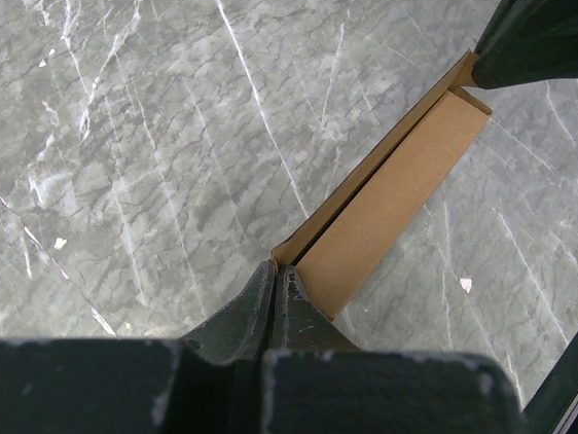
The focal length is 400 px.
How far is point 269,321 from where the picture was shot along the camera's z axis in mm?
93

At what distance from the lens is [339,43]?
0.981 ft

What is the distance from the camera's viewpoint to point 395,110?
0.939 feet

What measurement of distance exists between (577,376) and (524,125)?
177 mm

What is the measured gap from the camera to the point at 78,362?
0.033 metres

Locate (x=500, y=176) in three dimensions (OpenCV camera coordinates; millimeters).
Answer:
(149, -29, 281)

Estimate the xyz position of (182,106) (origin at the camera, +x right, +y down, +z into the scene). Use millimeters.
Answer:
(-69, -72, 265)

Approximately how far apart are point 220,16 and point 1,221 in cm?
19.6

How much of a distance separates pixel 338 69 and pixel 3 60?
22.0 centimetres

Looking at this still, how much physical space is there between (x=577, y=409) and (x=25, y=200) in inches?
13.87

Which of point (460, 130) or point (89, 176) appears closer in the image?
point (460, 130)

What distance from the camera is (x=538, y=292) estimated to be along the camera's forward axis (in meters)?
0.257

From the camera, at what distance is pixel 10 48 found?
262mm

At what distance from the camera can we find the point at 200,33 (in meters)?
0.285

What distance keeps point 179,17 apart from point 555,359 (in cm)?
33.8

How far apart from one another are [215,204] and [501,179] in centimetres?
19.8

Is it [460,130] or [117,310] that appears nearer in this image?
[460,130]

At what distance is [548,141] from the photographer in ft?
0.974

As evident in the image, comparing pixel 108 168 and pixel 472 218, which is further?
pixel 472 218

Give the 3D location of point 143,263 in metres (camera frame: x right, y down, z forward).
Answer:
(-0.083, 0.027, 0.230)

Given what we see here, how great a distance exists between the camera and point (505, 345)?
243 millimetres

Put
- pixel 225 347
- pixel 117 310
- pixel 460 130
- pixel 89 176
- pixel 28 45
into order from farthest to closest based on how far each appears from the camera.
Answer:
pixel 28 45 → pixel 89 176 → pixel 117 310 → pixel 460 130 → pixel 225 347

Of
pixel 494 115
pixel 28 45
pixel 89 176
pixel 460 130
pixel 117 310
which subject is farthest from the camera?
pixel 494 115
